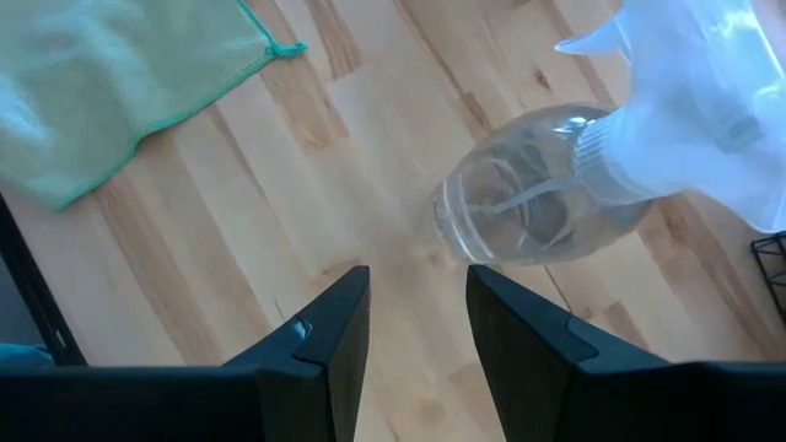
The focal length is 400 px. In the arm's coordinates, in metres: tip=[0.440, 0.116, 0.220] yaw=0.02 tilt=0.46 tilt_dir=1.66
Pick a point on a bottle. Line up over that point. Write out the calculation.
Bottle: pixel (520, 213)
Spot straight below the gripper: (414, 267)
Offset right in the picture ≈ 0.043 m
Offset up in the picture ≈ 0.027 m
Picture right, in the arm's axes = (cos(yaw), sin(yaw)) = (cos(0.02), sin(0.02)) = (1.000, 0.020)
Picture up, in the arm's axes = (-sin(yaw), cos(yaw)) = (-0.020, 1.000)
Move = offset right · picture right + offset up · picture up = 0.043 · (1.000, 0.020) + 0.027 · (-0.020, 1.000) = (0.042, 0.028) m
Goal = tip + move = (0.440, 0.116) + (0.042, 0.028) = (0.482, 0.144) m
Length of the move = √(0.042² + 0.028²) = 0.050 m
Lined up already (within 0.02 m)? 0.050 ≥ 0.02, so no
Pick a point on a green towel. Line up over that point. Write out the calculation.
Green towel: pixel (116, 65)
Spot straight below the gripper: (414, 267)
Offset right in the picture ≈ -0.243 m
Offset up in the picture ≈ 0.163 m
Picture right, in the arm's axes = (cos(yaw), sin(yaw)) = (cos(0.02), sin(0.02)) = (1.000, 0.020)
Picture up, in the arm's axes = (-sin(yaw), cos(yaw)) = (-0.020, 1.000)
Move = offset right · picture right + offset up · picture up = -0.243 · (1.000, 0.020) + 0.163 · (-0.020, 1.000) = (-0.246, 0.158) m
Goal = tip + move = (0.440, 0.116) + (-0.246, 0.158) = (0.194, 0.274) m
Length of the move = √((-0.246)² + 0.158²) = 0.292 m
Lined up already (within 0.02 m)? 0.292 ≥ 0.02, so no
